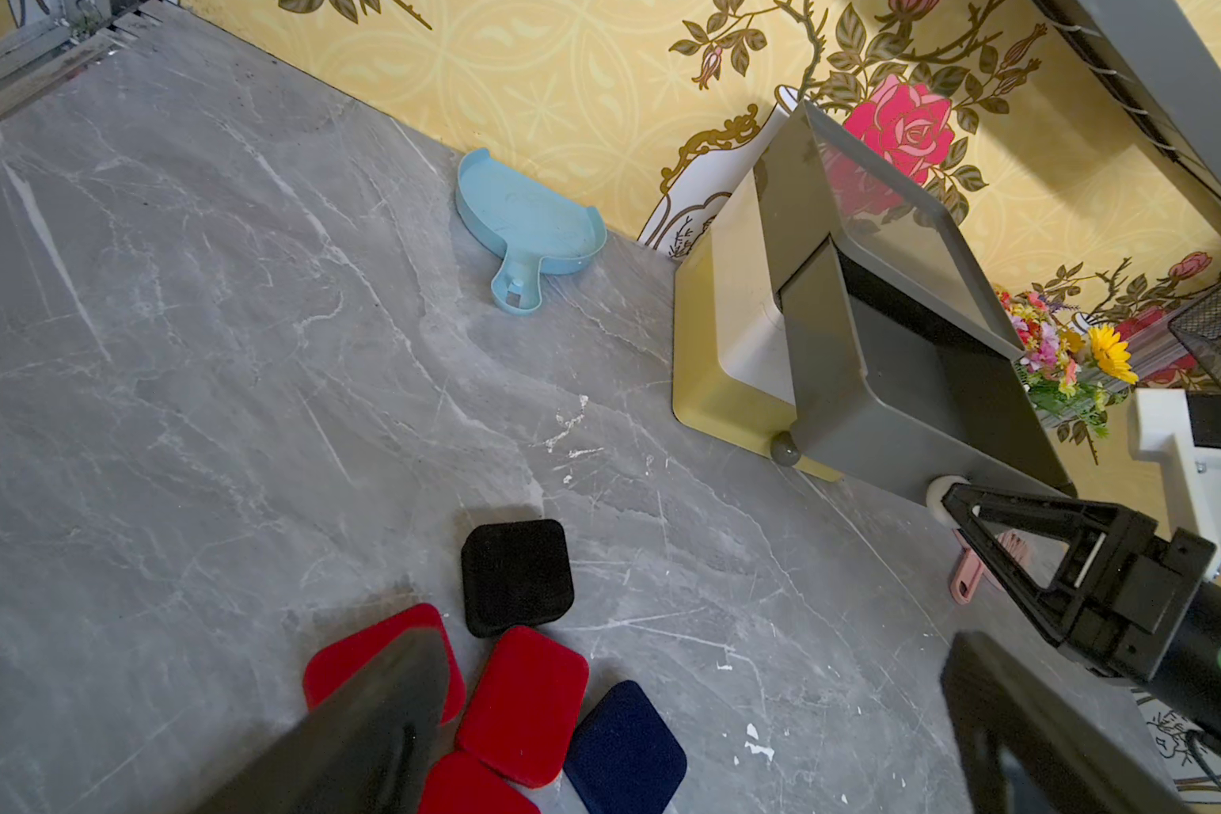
Depth of the close black velvet rounded-square box at (515, 557) from the viewer? -> 31.1 centimetres.
Does the close black velvet rounded-square box at (515, 557) have a width larger than 3.4 centimetres? -> Yes.
